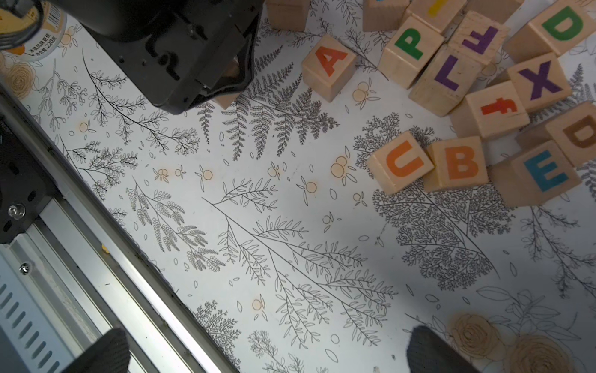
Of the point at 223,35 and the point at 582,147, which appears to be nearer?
the point at 223,35

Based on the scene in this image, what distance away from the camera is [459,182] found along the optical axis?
0.200 metres

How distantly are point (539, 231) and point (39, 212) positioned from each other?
414 millimetres

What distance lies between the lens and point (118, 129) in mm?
251

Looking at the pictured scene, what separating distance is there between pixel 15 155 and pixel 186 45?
0.869 feet

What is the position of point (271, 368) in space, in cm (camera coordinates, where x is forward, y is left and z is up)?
(22.1, 2.1, -12.9)

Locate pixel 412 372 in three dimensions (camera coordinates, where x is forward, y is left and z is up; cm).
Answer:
(10.7, -3.9, -6.0)

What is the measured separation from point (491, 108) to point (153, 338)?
298mm

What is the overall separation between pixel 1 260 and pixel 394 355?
352mm

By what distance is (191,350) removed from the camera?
22.8cm

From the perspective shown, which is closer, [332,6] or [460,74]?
[460,74]

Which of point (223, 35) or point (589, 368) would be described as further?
point (589, 368)

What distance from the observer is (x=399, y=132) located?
0.235m

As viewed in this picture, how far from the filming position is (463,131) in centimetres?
22.1

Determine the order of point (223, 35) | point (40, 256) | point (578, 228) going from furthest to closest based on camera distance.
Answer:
point (40, 256) → point (578, 228) → point (223, 35)

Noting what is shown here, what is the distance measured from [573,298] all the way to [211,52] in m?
0.269

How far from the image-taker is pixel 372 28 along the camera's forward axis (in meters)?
0.241

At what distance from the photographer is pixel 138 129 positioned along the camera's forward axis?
250mm

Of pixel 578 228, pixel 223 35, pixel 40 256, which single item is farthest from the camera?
pixel 40 256

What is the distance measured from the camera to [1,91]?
265mm

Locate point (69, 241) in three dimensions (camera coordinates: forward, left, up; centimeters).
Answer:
(24.4, 21.2, -4.7)

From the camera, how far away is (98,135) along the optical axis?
252 millimetres

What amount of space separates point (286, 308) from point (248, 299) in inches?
1.21
